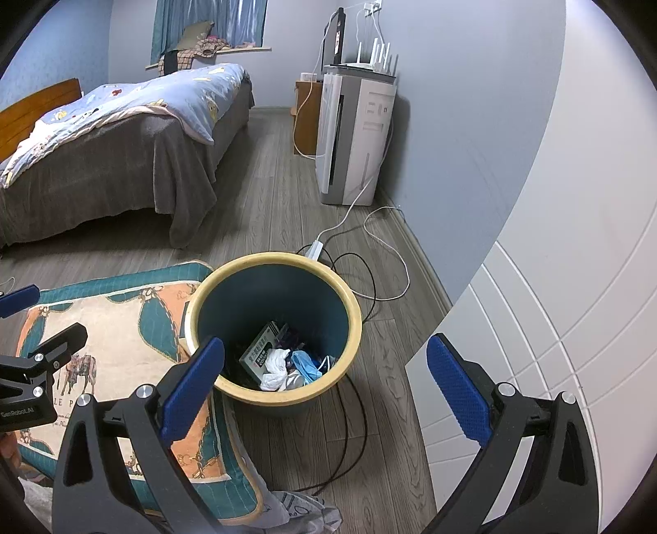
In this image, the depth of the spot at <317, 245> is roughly 30.2 in.
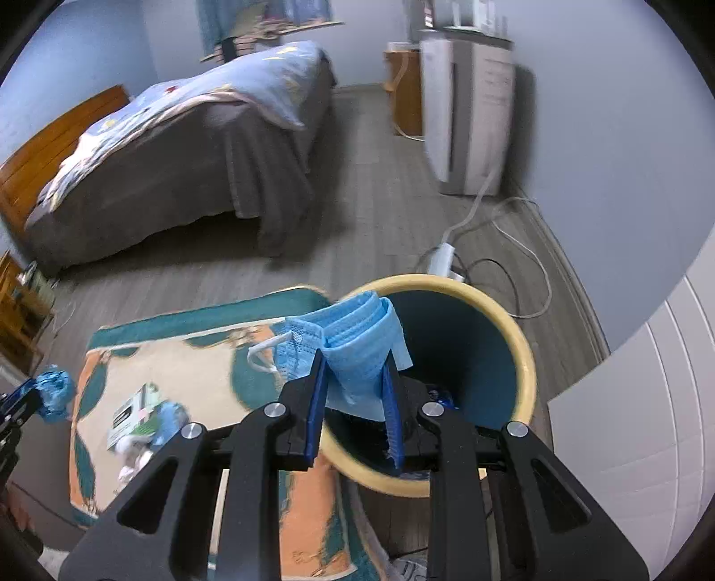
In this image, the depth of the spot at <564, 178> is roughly 20.5 in.
